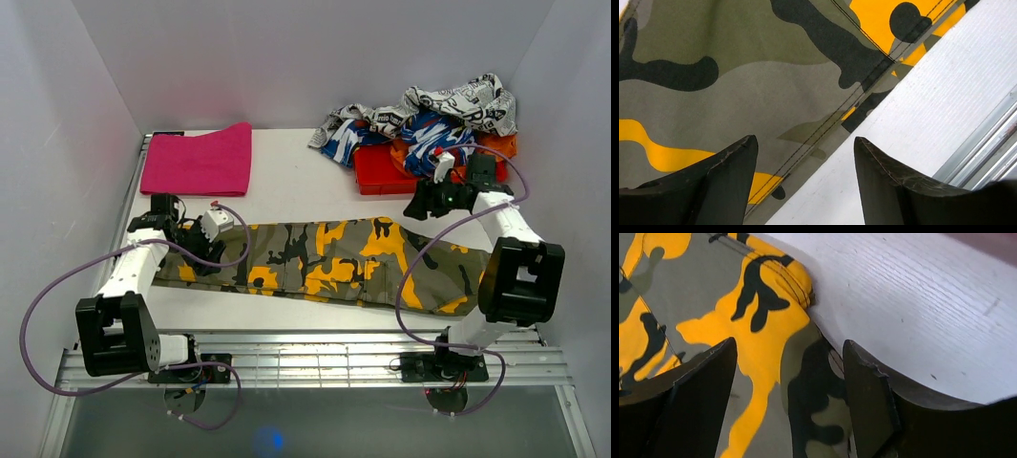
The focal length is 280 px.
Figure out the distance from the fingertips to the trousers seen at 681,283.
a. 0.123 m
b. 0.179 m
c. 0.259 m
-> b
